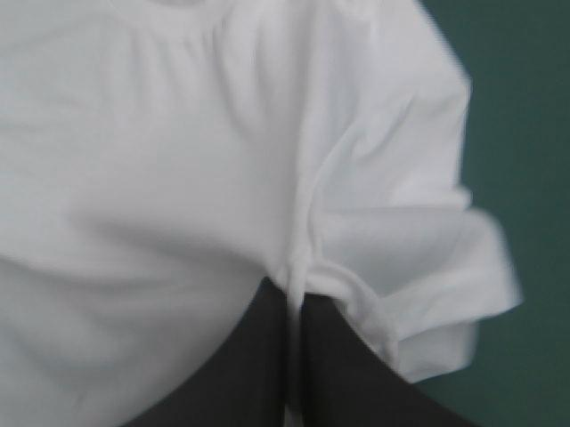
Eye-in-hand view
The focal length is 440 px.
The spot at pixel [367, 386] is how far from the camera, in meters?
0.07 meters
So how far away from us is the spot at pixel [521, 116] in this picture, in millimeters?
277 millimeters
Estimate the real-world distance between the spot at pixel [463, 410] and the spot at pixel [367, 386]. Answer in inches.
8 inches
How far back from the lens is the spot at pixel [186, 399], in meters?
0.07 meters
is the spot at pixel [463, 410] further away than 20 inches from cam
No
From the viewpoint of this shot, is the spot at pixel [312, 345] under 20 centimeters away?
Yes
